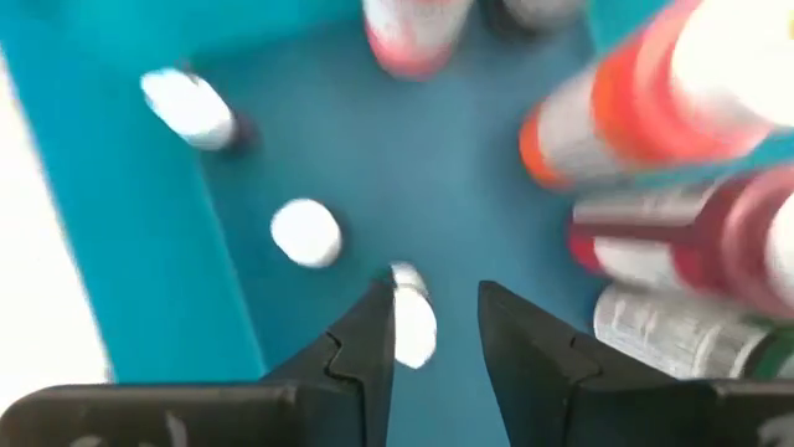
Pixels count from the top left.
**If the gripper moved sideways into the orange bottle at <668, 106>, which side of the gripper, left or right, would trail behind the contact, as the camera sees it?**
left

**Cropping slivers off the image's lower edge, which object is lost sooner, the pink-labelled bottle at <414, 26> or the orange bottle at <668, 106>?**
the orange bottle

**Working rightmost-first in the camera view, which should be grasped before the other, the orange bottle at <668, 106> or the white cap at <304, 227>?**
the orange bottle

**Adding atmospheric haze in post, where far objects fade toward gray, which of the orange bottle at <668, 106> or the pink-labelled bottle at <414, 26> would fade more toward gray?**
the pink-labelled bottle

